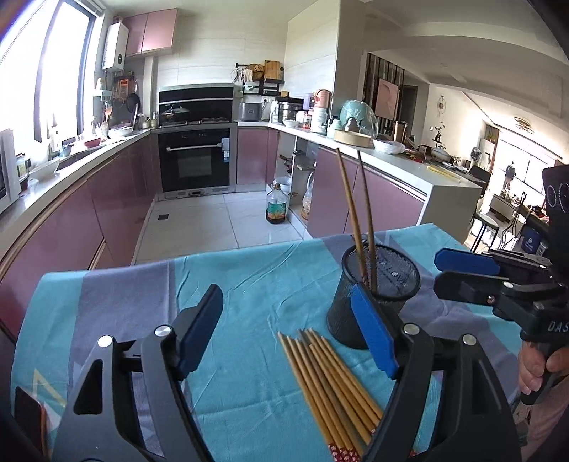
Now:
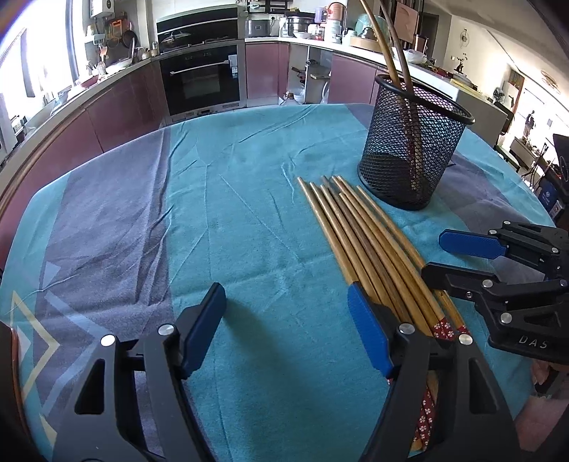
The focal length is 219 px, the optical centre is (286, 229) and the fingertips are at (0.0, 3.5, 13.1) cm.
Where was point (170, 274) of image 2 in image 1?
[193, 400]
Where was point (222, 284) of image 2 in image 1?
[230, 409]
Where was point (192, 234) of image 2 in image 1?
[205, 373]
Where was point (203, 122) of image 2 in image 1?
[203, 261]
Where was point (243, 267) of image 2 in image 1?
[243, 398]
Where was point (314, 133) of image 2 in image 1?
[294, 279]
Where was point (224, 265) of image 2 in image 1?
[231, 397]
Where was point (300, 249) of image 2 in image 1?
[281, 388]
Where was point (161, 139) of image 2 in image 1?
[167, 275]
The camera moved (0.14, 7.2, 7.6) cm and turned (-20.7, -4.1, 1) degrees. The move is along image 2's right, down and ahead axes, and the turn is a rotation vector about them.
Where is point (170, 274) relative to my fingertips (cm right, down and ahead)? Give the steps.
Match in image 1: (193, 400)
Lens distortion: too large to triangulate
Depth ≈ 12.6 cm
Right of the camera ≈ -7.6 cm
Down from the camera ≈ 2.9 cm
Offset = (right, down, depth) - fingertips = (-7.6, 2.9, 12.6) - (0.0, 3.5, 13.1) = (-7.6, -0.6, -0.5) cm
Between the fingers? no
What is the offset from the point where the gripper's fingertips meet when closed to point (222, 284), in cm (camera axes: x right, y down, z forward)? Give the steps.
Match in image 1: (230, 409)
Lens distortion: too large to triangulate
Depth ≈ 12.5 cm
Right of the camera ≈ -3.8 cm
Down from the camera ≈ 3.3 cm
Offset = (right, down, depth) - fingertips = (-3.8, 3.3, 12.5) - (0.0, 3.5, 13.1) = (-3.8, -0.2, -0.6) cm
Between the fingers? maybe
